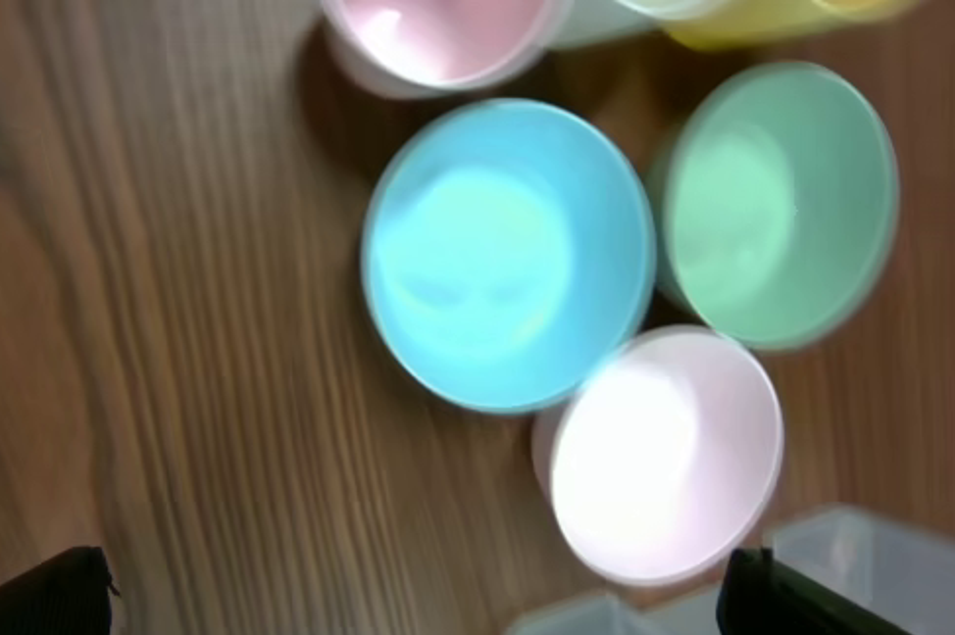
Input: In end-effector terms, how much left/right and up/down until the tool tip points at the mint cup at (773, 179)?
Output: right by 0.18 m, then up by 0.01 m
Input: left/right distance from the fingertips to the light blue bowl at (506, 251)
Output: right by 0.04 m
Input: How far must the fingertips go to be at the pale pink cup at (414, 48)?
Output: about 0.23 m
